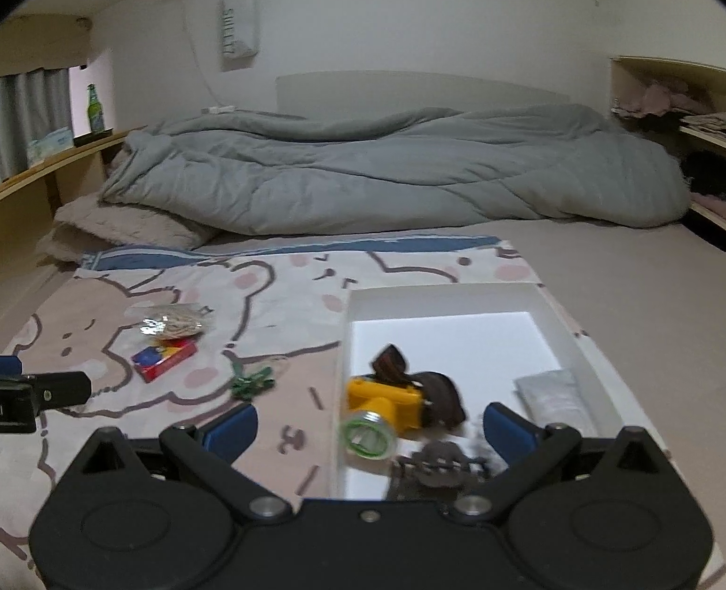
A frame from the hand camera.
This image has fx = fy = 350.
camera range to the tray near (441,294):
47 centimetres
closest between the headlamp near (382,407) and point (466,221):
The headlamp near (382,407)
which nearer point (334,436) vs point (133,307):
Point (334,436)
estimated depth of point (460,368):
40 centimetres
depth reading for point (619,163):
82 centimetres
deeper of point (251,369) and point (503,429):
Point (251,369)
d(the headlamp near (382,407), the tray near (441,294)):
22 centimetres
